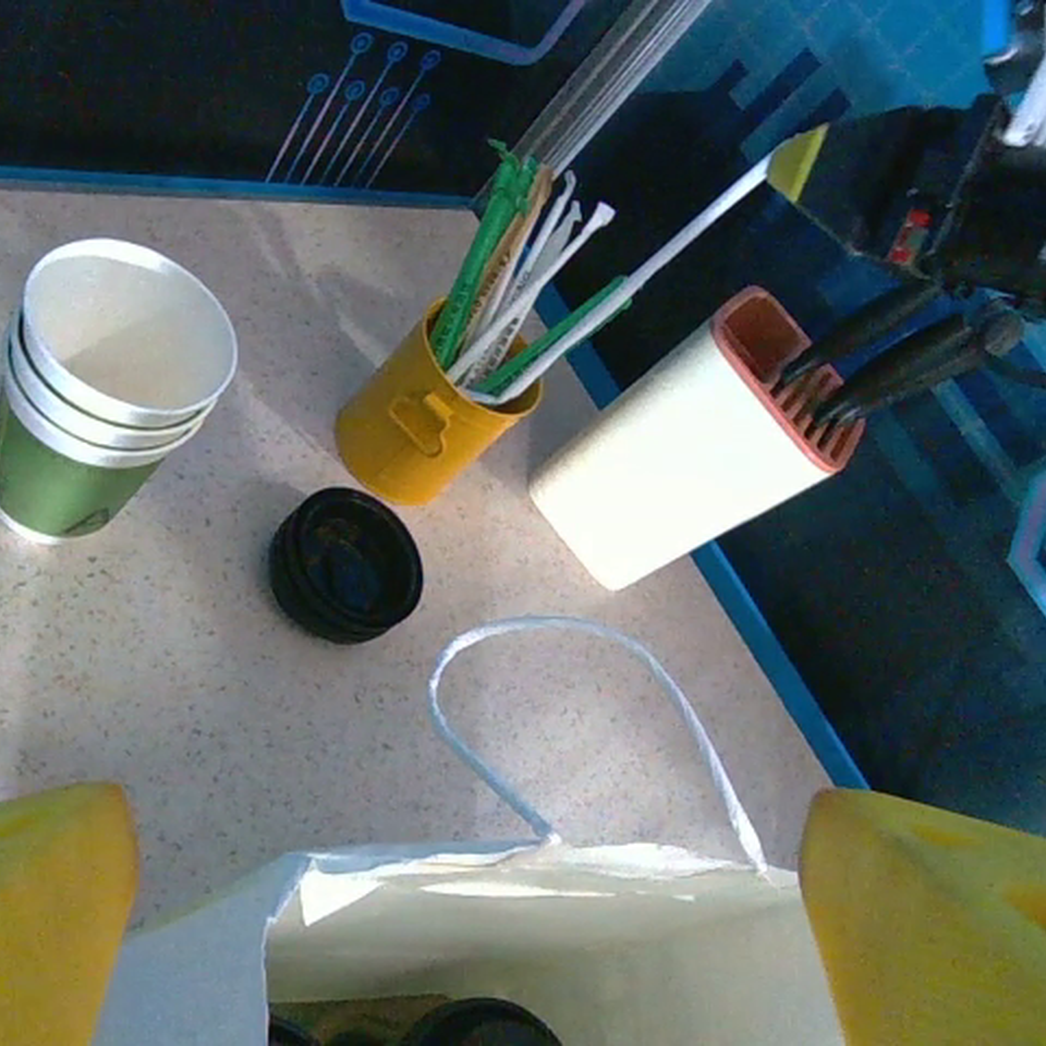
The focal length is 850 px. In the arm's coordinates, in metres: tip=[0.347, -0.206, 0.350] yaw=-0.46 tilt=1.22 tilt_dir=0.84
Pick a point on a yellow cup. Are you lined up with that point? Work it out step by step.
Yellow cup: at (410, 426)
Where the gripper would land if lowered vertically: left of the picture
Error right in the picture ~ 0.137 m
Error up in the picture ~ 0.343 m
Picture right, in the arm's axes = (cos(yaw), sin(yaw)) = (cos(-0.46), sin(-0.46)) = (0.896, -0.444)
Picture up, in the arm's axes = (-sin(yaw), cos(yaw)) = (0.444, 0.896)
Move = error right * picture right + error up * picture up = 0.137 * (0.896, -0.444) + 0.343 * (0.444, 0.896) = (0.275, 0.247) m
Target = tip + move = (0.347, -0.206) + (0.275, 0.247) = (0.622, 0.041) m
Distance to move = sqrt(0.275**2 + 0.247**2) = 0.370 m
Lined up (within 0.02 m)? 0.370 >= 0.02, so no
